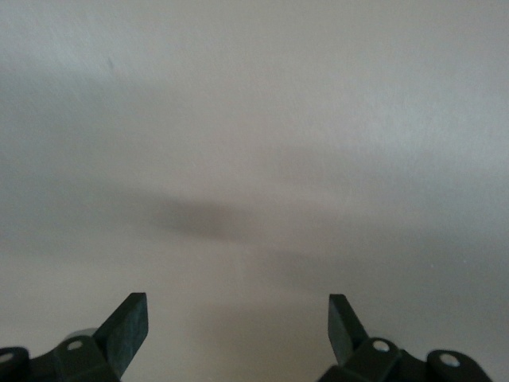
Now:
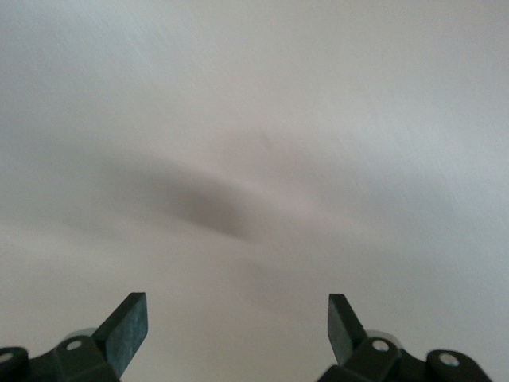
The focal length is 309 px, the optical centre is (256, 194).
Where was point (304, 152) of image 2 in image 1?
[140, 64]
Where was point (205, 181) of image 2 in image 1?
[58, 107]
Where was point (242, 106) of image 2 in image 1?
[72, 28]
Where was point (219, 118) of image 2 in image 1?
[54, 43]
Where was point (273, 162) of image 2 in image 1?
[115, 78]
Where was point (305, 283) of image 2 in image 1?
[177, 196]
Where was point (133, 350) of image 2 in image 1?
on the gripper
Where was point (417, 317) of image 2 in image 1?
[297, 217]
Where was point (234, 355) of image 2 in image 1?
[131, 281]
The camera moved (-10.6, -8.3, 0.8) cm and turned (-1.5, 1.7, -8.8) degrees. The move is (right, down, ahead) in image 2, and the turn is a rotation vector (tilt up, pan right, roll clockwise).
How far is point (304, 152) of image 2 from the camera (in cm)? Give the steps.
In image 1: (140, 64)
Lens distortion: small
Corrected for the turn = (140, 64) rotated by (1.5, -1.7, 8.8) degrees = (150, 36)
Shift in x = 150 - 304 = -154 px
Pixels from centre = 150 - 256 = -106 px
Depth = (focal length * move right - pixels from centre * move ahead) / shift = (309 * (-10.6) - (-106) * 0.8) / (-154) = (-3275.4 - (-84.8)) / (-154) = -3190.6 / (-154) = 20.7 cm
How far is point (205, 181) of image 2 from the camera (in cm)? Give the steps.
In image 1: (58, 107)
Lens distortion: small
Corrected for the turn = (58, 107) rotated by (1.5, -1.7, 8.8) degrees = (60, 66)
Shift in x = 60 - 205 = -145 px
Pixels from centre = 60 - 256 = -196 px
Depth = (focal length * move right - pixels from centre * move ahead) / shift = (309 * (-10.6) - (-196) * 0.8) / (-145) = (-3275.4 - (-156.8)) / (-145) = -3118.6 / (-145) = 21.5 cm
